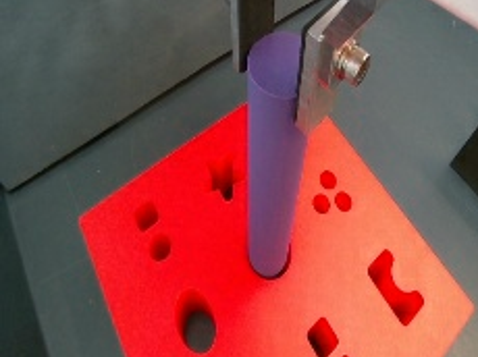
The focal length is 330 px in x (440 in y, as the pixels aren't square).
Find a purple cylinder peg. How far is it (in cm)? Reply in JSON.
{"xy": [275, 148], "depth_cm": 15.5}
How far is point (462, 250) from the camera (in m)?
0.324
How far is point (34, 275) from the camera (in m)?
0.292
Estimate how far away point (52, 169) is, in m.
0.341
